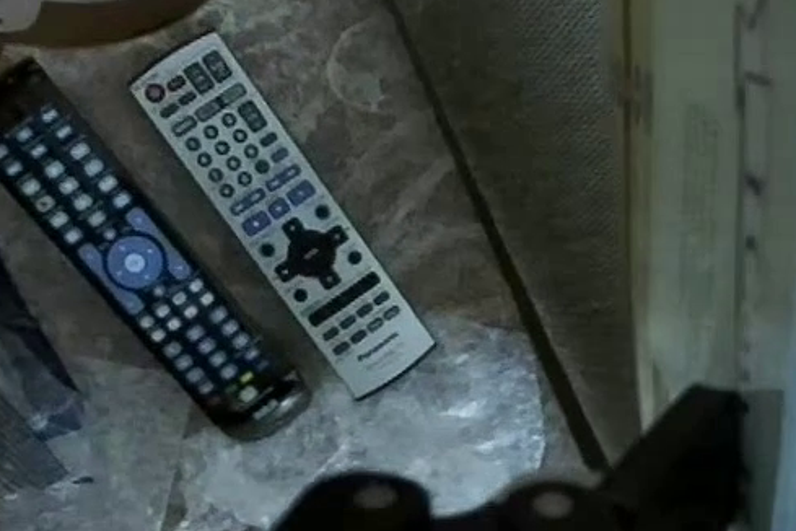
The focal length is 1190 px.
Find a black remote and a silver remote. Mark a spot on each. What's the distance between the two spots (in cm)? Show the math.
Black remote: at (43, 150), depth ≈ 54.3 cm
Silver remote: at (194, 93), depth ≈ 56.7 cm
Gap across the image ≈ 6.9 cm
Depth gap = 56.7 − 54.3 = 2.4 cm
Straight-line distance = √(gap across the image² + depth gap²) = √(6.9² + 2.4²) = 7.3 cm
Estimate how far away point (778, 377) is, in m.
0.14
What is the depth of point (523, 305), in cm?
64.6
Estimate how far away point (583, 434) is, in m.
0.66
